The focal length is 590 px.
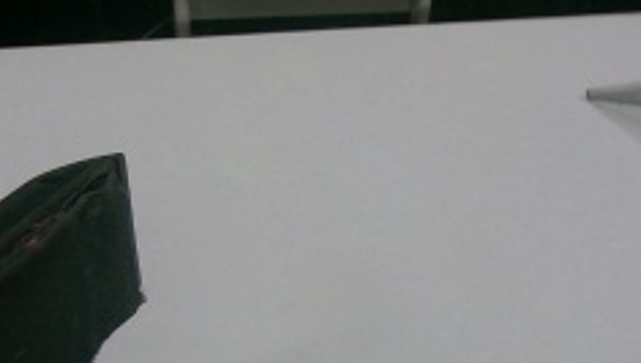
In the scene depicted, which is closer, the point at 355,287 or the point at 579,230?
the point at 355,287

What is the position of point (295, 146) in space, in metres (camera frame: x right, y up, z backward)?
(-0.011, 0.017, -0.287)

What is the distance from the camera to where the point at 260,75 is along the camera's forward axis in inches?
14.19

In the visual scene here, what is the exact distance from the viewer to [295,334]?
18.5 cm

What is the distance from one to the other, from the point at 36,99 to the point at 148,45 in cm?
10.0

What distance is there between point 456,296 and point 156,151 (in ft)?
0.490

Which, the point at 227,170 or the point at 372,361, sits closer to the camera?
the point at 372,361

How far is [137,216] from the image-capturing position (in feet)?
0.756

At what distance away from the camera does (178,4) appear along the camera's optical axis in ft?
5.395

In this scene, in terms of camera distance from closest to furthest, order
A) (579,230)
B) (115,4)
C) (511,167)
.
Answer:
(579,230) < (511,167) < (115,4)

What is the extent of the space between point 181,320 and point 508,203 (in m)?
0.146

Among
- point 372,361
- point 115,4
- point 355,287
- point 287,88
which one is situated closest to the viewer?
point 372,361

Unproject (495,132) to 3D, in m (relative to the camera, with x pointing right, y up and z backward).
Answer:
(0.095, 0.027, -0.314)

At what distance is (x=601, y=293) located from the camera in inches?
8.20

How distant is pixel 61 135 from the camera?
0.280 meters

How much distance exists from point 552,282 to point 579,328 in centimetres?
2.3

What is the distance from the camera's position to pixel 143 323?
0.185 meters

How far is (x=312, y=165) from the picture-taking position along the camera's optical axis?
0.273 meters

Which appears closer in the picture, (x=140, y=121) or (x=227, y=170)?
(x=227, y=170)

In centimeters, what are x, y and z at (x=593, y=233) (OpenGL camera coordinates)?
(11.4, -2.2, -24.0)

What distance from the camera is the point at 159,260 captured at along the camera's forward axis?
0.210 meters

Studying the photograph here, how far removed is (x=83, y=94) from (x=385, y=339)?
21.9cm

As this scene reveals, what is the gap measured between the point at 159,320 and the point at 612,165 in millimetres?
231
